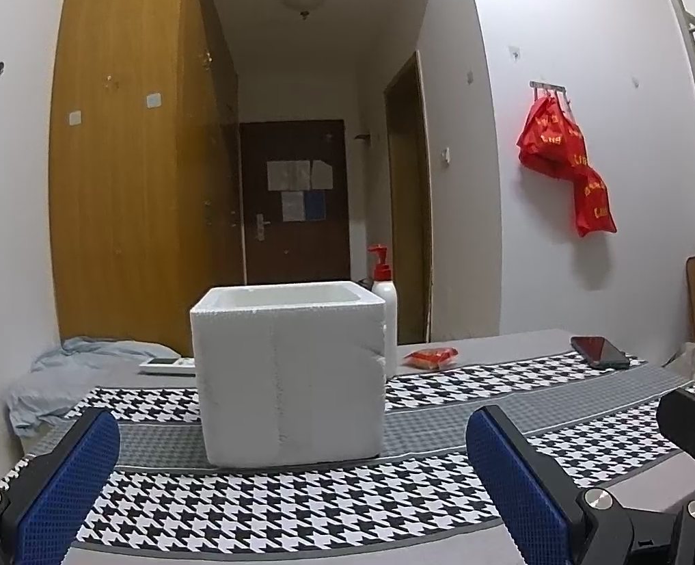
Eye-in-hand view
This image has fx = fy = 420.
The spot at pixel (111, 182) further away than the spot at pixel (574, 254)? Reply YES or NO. NO.
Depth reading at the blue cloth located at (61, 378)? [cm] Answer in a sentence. Its depth is about 116 cm.
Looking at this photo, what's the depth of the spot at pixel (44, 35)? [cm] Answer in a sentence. I'd say 118 cm.
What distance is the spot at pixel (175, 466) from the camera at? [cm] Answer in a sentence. The depth is 37 cm.
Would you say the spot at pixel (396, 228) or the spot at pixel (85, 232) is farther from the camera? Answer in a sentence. It's the spot at pixel (396, 228).
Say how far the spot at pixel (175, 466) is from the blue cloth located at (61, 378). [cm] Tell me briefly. Around 113 cm.
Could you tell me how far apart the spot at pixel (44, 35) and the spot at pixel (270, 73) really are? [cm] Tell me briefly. About 293 cm, straight-line.
